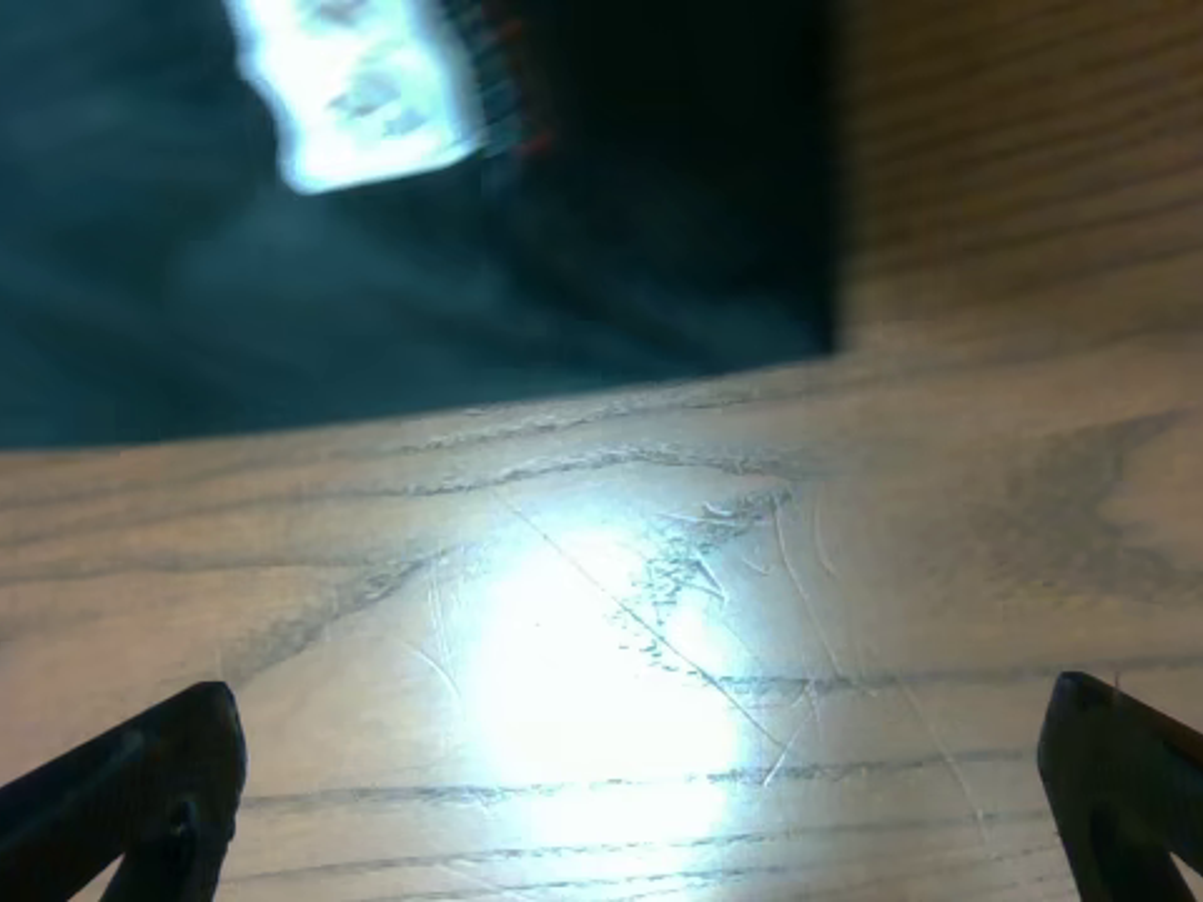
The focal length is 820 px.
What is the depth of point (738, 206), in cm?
16.2
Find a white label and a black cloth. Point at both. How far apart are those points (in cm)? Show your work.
White label: pixel (354, 63), depth: about 16.1 cm
Black cloth: pixel (104, 291), depth: about 17.7 cm
Gap across the image: about 7.4 cm
Depth gap = 17.7 - 16.1 = 1.6 cm
Distance = sqrt(gap across the image^2 + depth gap^2) = sqrt(7.4^2 + 1.6^2) = 7.6 cm
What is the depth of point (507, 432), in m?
0.177
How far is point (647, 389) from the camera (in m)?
0.172
